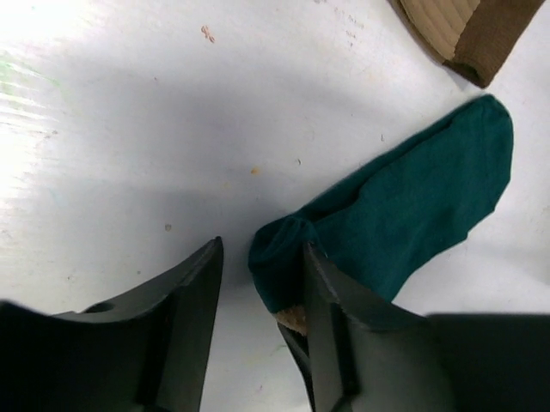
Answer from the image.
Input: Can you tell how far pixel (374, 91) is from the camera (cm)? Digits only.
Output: 16.0
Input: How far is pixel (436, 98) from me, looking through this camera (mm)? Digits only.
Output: 179
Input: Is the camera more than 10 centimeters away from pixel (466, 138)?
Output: yes
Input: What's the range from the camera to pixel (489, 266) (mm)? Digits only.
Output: 266
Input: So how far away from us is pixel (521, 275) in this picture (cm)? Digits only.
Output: 29.6
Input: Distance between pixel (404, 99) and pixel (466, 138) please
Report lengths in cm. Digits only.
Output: 5.0
